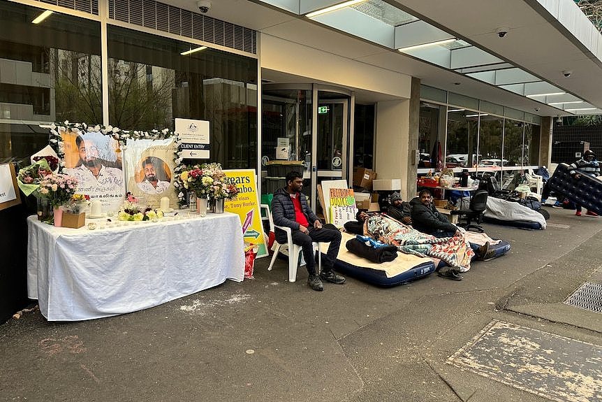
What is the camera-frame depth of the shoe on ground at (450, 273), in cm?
510.2
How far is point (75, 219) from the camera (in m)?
3.71
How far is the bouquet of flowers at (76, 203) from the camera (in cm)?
371.7
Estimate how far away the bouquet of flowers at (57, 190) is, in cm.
365.4
